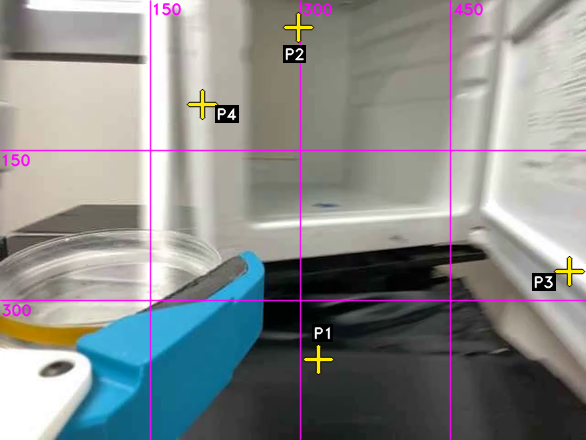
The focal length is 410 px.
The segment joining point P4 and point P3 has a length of 27cm.
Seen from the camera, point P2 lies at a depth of 59cm.
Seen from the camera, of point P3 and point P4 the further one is point P4.
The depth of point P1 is 31cm.
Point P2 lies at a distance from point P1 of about 48cm.
